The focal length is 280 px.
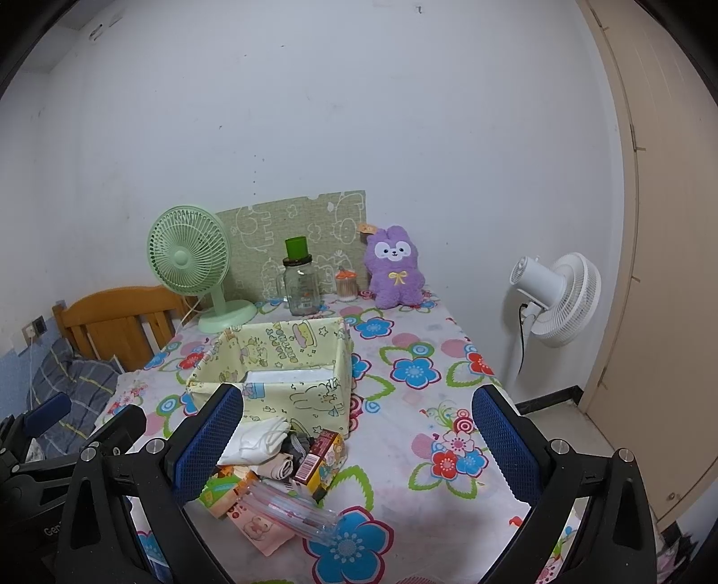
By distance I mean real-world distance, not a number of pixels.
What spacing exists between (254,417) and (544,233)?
37.20 inches

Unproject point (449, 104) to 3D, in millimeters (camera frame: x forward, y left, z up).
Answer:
(588, -259, 567)

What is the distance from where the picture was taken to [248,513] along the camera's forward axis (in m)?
0.210

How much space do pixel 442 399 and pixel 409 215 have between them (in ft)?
1.716

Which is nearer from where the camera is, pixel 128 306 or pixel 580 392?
pixel 128 306

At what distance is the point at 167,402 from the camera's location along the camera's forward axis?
385 mm

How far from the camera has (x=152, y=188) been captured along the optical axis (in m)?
0.627

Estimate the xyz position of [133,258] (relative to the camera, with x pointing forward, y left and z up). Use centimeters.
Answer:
(70.5, 75.8, 16.7)

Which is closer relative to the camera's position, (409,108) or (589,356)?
(409,108)

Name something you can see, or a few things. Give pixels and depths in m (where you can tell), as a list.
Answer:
- white standing fan [557, 296]: 0.611 m
- green desk fan [193, 265]: 0.518 m
- green lid [297, 248]: 0.614 m
- snack box [323, 458]: 0.238 m
- beige rolled cloth [280, 467]: 0.227 m
- yellow cartoon-print box [273, 382]

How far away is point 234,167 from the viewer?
2.092 feet

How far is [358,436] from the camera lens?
318mm

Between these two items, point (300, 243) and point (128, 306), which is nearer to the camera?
point (300, 243)

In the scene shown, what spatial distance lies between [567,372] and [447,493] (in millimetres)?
1181

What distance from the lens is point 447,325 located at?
553 mm

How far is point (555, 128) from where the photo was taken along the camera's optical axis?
59.3 centimetres

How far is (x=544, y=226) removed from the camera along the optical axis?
28.80 inches

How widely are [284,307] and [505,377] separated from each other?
33.77 inches
